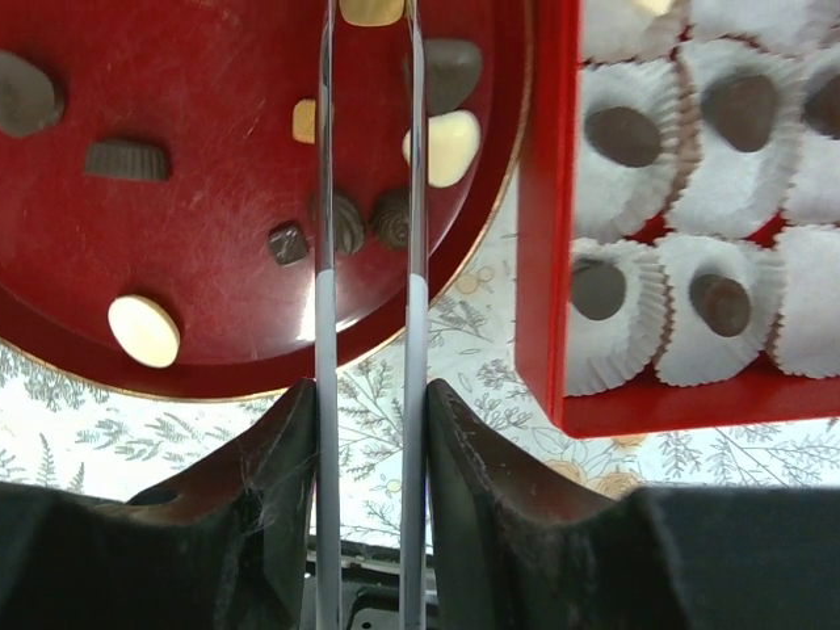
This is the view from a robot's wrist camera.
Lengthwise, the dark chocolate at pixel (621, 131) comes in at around 3.8cm.
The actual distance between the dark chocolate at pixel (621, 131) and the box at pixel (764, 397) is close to 15.5cm.
